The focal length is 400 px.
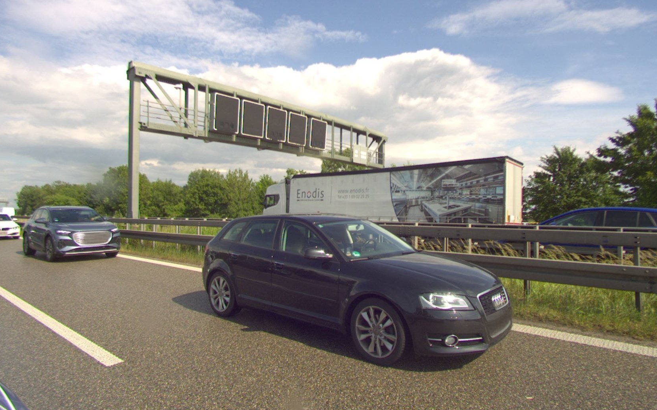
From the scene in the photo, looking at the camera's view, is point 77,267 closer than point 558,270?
No

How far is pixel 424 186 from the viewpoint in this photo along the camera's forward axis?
19.9 meters

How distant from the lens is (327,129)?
26.0m

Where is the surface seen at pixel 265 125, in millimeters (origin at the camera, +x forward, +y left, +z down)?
(22320, 3578, -4392)

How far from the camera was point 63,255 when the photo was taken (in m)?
11.3

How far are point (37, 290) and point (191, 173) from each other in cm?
6245

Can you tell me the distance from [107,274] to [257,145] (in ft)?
46.1

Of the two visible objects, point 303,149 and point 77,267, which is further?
point 303,149

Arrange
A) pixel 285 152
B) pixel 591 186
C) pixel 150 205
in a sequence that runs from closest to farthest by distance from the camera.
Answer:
pixel 285 152, pixel 591 186, pixel 150 205

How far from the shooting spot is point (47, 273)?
30.6 feet

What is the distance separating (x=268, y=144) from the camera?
2294 centimetres

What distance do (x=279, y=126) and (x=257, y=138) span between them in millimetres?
1640

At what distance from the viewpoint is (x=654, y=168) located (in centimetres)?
2726

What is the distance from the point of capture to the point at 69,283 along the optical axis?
318 inches

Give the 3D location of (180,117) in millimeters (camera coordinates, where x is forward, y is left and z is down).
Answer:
(18951, 7142, -4086)

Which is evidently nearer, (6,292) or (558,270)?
(558,270)

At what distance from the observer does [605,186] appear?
3281cm

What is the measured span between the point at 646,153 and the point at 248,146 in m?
23.8

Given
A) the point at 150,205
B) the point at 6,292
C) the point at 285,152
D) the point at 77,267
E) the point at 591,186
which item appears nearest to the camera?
the point at 6,292

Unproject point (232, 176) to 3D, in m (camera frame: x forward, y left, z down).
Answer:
(56.62, 13.78, -4.03)

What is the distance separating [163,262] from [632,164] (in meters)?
28.1

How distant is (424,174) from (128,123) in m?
14.1

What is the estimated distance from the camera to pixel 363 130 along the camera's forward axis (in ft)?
99.4
